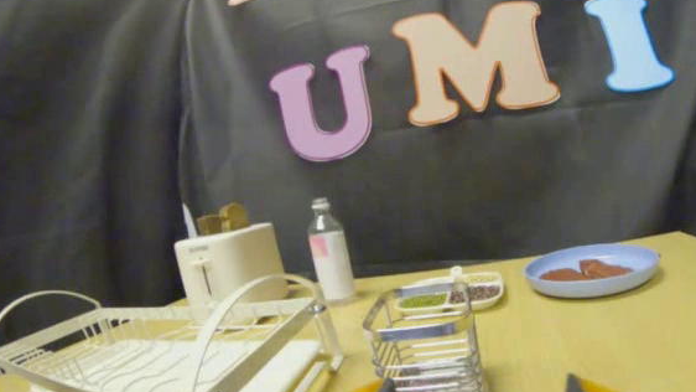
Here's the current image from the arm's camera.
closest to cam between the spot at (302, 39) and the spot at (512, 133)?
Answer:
spot at (512, 133)
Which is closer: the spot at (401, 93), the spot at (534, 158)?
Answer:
spot at (534, 158)
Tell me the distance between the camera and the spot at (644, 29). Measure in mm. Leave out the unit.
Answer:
705
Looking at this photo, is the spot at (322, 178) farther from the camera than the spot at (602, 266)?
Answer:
yes
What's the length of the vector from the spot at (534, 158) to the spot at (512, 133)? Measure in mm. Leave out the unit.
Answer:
86
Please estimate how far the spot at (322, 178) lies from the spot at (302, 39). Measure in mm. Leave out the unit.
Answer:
473
